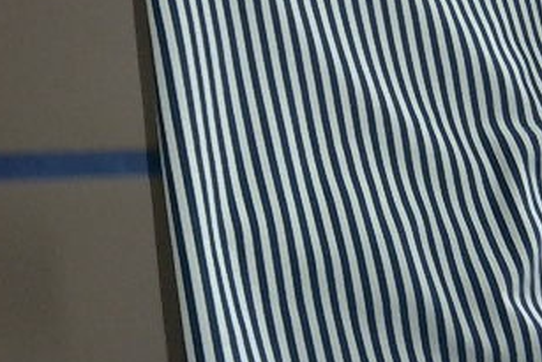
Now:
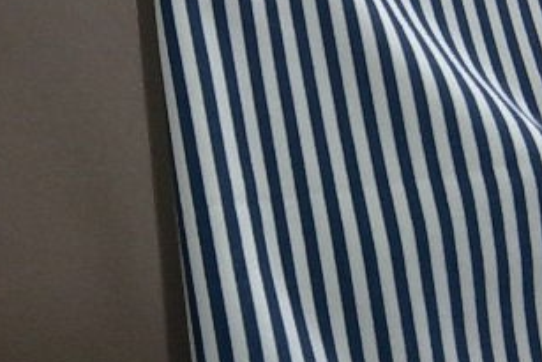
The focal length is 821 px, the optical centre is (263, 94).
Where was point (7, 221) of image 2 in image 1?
out of view
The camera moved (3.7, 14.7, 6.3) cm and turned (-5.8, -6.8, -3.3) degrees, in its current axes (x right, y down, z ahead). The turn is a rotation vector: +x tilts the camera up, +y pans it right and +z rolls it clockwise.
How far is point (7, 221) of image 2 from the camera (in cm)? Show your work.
Same point in image 1: out of view, so can't triangulate
Depth ≈ 17.9 cm
